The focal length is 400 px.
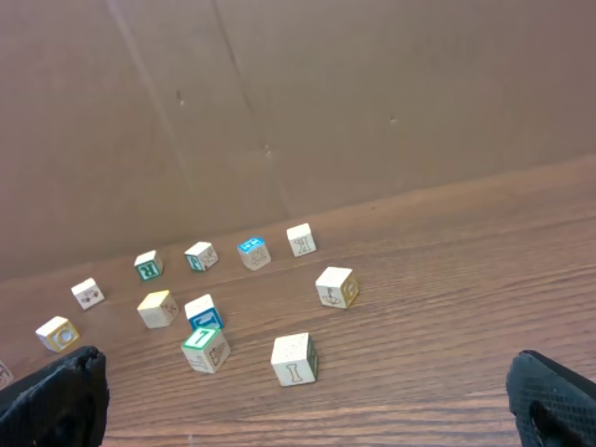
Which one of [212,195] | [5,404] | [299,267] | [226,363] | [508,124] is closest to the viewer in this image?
[5,404]

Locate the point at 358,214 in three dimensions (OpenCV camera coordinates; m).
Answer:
(0.091, -0.014, 0.599)

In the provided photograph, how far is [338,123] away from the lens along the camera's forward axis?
1.917 ft

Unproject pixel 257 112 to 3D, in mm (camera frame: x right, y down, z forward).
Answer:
(-59, -164, 597)

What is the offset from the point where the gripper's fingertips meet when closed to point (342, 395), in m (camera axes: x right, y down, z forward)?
(0.031, 0.100, 0.220)

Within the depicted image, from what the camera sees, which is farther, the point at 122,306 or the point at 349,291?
the point at 122,306

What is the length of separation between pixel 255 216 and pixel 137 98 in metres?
0.254

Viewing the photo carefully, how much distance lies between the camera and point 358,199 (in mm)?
634

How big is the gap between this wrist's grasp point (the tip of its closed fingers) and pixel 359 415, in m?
0.229

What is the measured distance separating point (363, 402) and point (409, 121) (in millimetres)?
403

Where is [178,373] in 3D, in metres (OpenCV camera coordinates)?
(-0.117, 0.147, 0.401)

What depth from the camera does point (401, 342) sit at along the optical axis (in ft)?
1.127

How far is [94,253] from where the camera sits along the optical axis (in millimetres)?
784

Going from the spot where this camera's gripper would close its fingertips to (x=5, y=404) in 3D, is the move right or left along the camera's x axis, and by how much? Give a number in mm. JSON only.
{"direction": "left", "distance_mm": 54}

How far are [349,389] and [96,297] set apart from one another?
0.433 metres

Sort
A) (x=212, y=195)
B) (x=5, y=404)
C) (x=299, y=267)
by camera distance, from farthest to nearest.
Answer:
1. (x=212, y=195)
2. (x=299, y=267)
3. (x=5, y=404)

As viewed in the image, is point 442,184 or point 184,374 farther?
point 442,184

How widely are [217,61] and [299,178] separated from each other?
0.673 feet

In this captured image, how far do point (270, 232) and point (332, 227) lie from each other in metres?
0.108

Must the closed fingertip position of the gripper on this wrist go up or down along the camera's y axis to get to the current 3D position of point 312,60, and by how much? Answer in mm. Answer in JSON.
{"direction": "up", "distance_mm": 259}

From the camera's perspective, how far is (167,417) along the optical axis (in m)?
0.354

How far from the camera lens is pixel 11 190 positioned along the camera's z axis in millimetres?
753

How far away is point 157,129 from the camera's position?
0.635 metres

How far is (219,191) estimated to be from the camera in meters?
0.668

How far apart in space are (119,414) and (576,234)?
47.8 cm

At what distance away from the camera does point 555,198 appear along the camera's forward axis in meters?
0.468

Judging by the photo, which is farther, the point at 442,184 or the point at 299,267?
the point at 442,184
